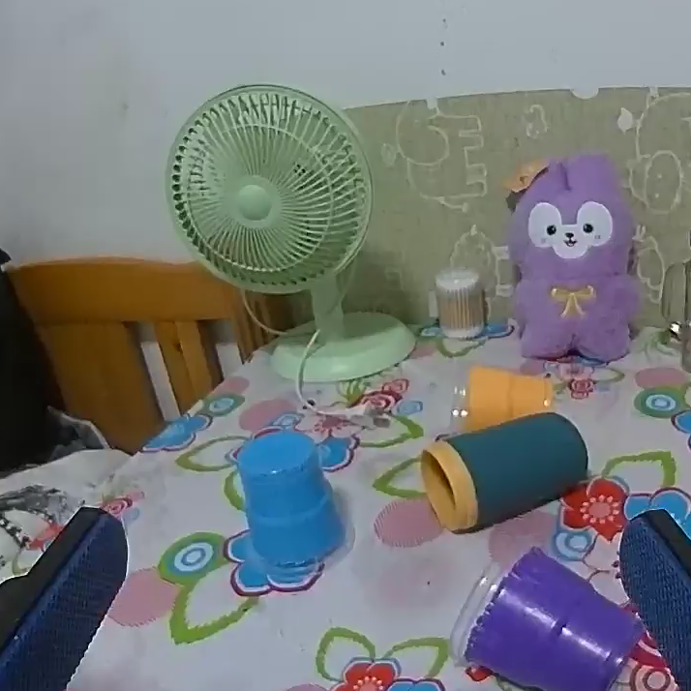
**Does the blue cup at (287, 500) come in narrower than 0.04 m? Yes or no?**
No.

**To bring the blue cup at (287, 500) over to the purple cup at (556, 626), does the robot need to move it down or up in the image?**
Down.

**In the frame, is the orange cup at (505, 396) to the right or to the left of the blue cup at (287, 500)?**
Right.

